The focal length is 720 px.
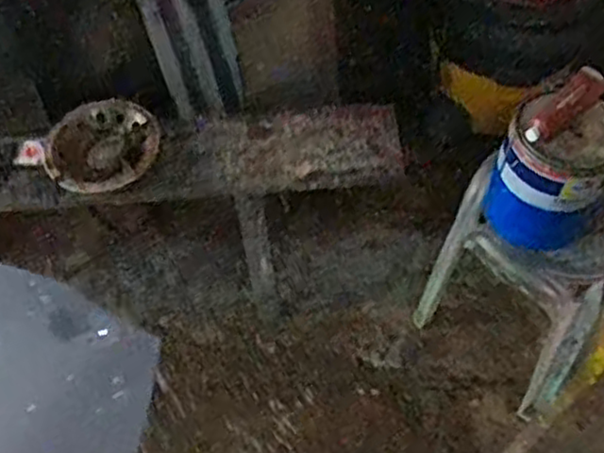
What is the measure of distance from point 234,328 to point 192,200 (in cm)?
30.4

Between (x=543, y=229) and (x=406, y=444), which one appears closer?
(x=543, y=229)

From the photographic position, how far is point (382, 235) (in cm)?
165.6

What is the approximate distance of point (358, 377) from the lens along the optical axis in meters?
1.54

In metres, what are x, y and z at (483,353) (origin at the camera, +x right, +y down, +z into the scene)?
(0.393, 0.275, 1.559)

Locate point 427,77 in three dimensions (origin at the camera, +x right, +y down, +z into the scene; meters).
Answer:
(0.279, -0.329, 1.596)

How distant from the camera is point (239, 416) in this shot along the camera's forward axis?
1.50 metres

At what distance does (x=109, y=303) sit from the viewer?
5.257 feet

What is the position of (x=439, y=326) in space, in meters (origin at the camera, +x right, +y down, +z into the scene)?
(0.302, 0.219, 1.587)

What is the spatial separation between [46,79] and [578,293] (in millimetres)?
1181

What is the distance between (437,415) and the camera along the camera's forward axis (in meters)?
1.54

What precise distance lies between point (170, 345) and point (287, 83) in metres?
0.63

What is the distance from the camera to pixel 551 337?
1.30 meters

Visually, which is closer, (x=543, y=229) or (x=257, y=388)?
(x=543, y=229)

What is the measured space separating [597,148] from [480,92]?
527 millimetres

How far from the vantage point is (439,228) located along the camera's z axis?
1.61 m

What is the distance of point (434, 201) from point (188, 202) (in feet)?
1.78

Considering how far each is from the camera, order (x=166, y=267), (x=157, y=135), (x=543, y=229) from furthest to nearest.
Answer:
1. (x=166, y=267)
2. (x=157, y=135)
3. (x=543, y=229)

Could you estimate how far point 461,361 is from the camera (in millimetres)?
1565

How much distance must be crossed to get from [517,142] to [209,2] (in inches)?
35.15

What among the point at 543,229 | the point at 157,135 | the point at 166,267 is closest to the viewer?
the point at 543,229

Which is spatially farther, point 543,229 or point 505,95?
point 505,95

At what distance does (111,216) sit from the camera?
1527 millimetres
